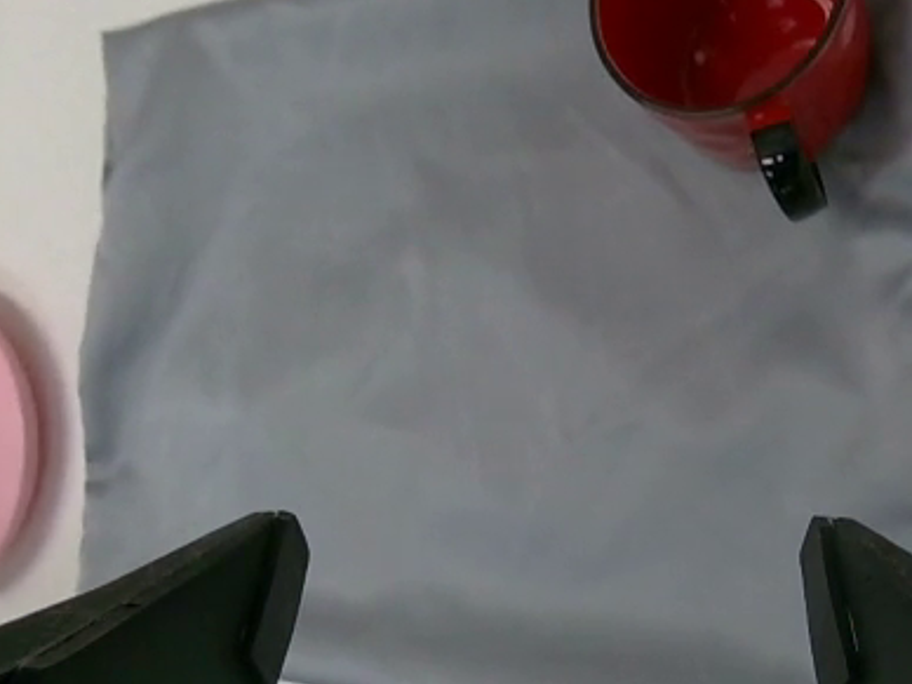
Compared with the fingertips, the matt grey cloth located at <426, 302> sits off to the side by 0.072 m left.
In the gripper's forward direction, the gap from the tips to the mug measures 0.282 m.
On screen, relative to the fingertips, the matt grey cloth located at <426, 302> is higher.
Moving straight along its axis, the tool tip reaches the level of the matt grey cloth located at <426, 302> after 0.244 m.
